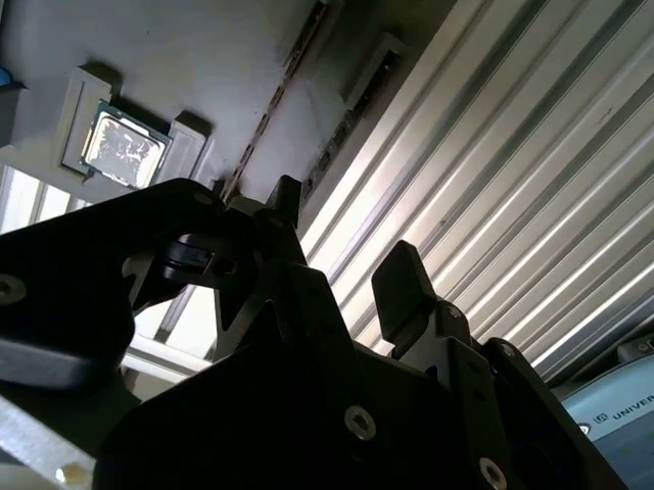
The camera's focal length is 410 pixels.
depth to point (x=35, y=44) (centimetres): 18.6
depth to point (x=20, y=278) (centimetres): 6.6
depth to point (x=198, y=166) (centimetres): 21.7
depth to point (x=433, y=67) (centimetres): 20.2
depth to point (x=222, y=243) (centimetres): 10.4
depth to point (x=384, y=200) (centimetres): 23.9
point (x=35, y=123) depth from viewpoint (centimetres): 20.4
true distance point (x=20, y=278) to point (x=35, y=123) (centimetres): 18.2
